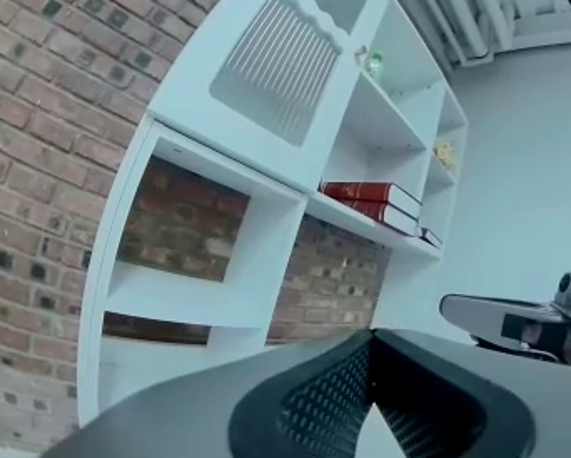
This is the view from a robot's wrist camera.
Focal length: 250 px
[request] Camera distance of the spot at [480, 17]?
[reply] About 37.4 inches.
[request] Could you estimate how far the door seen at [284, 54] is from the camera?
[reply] Roughly 15.4 inches from the viewpoint.
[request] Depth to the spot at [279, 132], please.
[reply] The spot at [279, 132] sits about 16.3 inches away.
